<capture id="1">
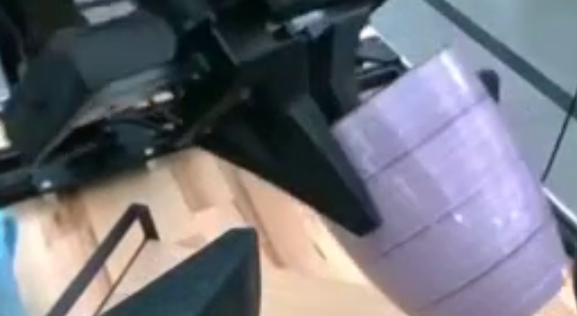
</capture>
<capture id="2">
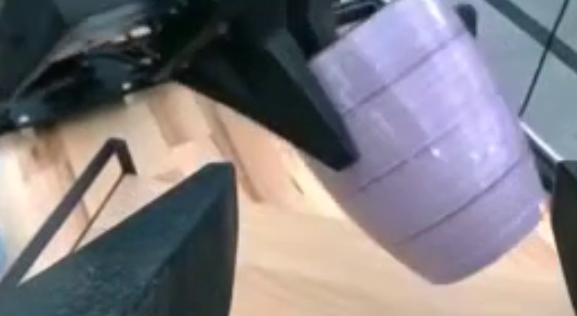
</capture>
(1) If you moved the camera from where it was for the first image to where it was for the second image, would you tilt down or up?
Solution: Down
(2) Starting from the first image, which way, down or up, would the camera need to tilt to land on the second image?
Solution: Down
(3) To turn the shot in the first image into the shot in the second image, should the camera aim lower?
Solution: Yes
